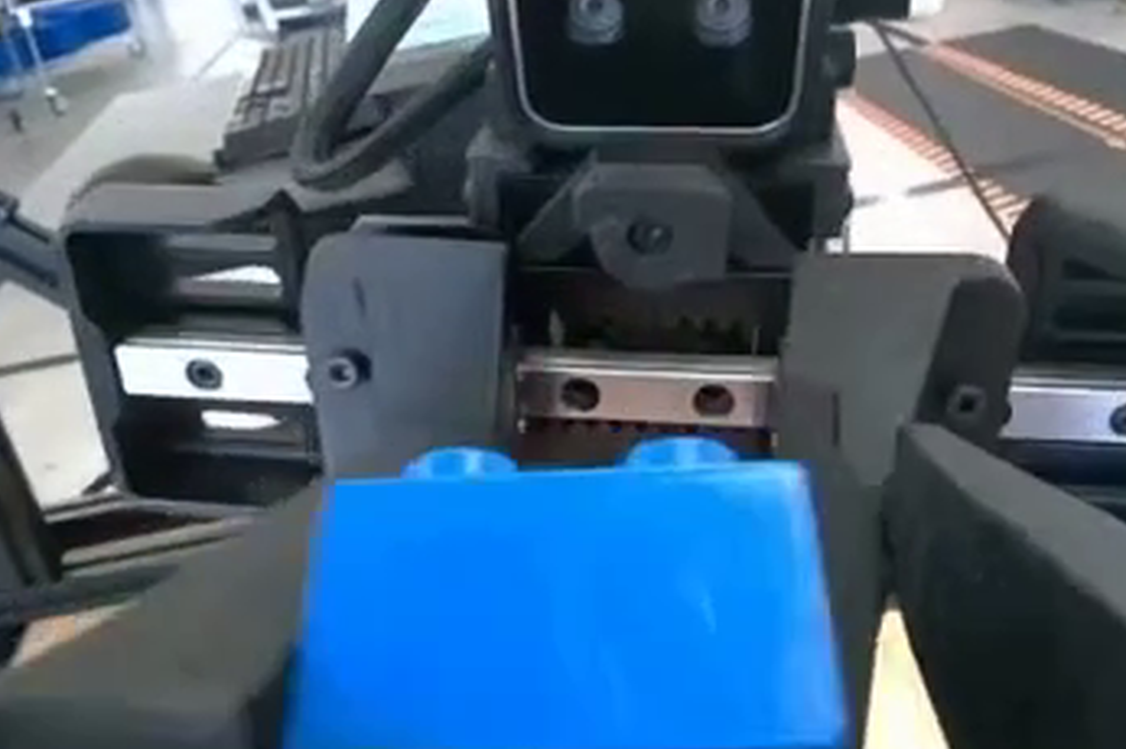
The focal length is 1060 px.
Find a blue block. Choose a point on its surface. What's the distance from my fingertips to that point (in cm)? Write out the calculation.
Where the fingertips would meet: at (659, 473), depth ≈ 10.9 cm
Blue block: at (567, 711), depth ≈ 6.1 cm
Ahead = object depth − fingertip depth = 6.1 − 10.9 = -4.8 cm
Right of the fingertips ≈ -1.0 cm
Down from the fingertips ≈ 0.6 cm
Distance = √(ahead² + right² + down²) = √((-4.8)² + (-1.0)² + 0.6²) = 4.9 cm
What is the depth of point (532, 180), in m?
0.157
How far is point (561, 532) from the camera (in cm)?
6.9
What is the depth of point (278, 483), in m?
0.181
